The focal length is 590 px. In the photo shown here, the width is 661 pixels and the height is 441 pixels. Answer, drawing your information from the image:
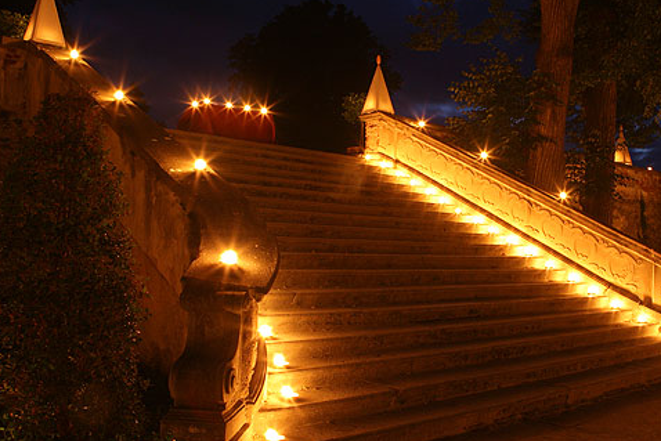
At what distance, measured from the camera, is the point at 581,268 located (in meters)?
8.48

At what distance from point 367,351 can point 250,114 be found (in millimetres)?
10013

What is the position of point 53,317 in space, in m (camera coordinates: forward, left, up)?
(2.83, 1.32, -0.46)

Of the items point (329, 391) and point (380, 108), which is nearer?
point (329, 391)

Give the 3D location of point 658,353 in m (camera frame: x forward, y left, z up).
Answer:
(7.35, -4.17, -1.69)

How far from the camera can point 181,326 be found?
524 centimetres

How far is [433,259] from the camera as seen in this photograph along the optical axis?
24.9 ft

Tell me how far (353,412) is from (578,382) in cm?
268

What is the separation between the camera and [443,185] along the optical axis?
1014 cm

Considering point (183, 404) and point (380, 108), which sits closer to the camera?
point (183, 404)

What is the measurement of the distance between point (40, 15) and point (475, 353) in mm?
7357

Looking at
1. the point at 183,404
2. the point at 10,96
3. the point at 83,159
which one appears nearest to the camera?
the point at 83,159

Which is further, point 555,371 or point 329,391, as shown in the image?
point 555,371

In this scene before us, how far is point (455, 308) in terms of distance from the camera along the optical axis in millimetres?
6481

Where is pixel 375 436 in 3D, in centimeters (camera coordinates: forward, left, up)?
(426, -33, -157)

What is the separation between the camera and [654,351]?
23.9ft

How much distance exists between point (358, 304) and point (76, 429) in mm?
3533

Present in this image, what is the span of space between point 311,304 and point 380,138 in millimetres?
6346

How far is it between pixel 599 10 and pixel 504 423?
11.1 meters

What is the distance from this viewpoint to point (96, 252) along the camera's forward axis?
3.00 m

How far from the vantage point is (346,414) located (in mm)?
4523

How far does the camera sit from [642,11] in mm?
11138

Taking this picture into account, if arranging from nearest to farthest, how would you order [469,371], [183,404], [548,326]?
[183,404]
[469,371]
[548,326]
